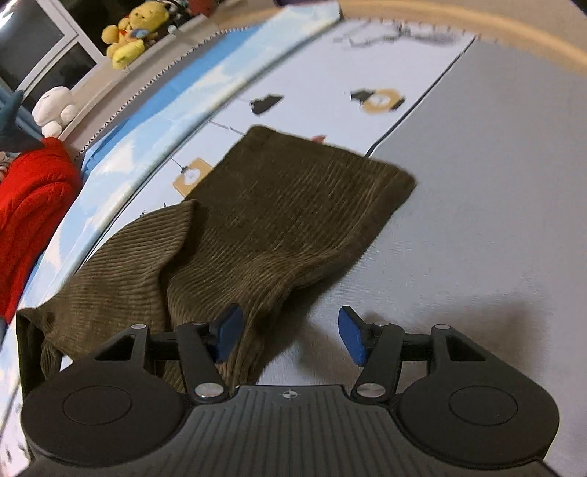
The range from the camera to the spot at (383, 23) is 427 millimetres.
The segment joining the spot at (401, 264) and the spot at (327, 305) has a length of 66 millimetres.
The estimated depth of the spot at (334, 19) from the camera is 488 millimetres.
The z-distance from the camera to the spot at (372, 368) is 67 millimetres.
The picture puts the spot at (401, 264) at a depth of 200 millimetres.
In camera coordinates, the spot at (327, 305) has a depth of 203 millimetres.
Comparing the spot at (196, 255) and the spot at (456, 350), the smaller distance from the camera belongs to the spot at (456, 350).
